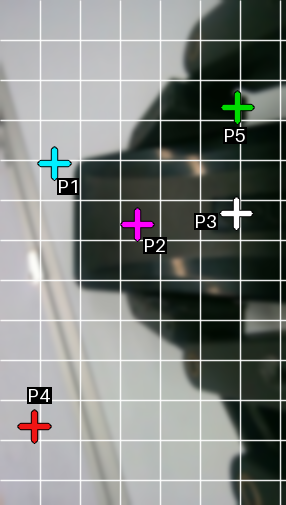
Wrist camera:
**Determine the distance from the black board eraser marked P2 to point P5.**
About 0.043 m

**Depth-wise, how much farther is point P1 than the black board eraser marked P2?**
About 0.064 m

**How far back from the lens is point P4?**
About 0.159 m

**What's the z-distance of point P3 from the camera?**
About 0.067 m

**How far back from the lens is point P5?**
About 0.070 m

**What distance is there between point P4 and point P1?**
About 0.160 m

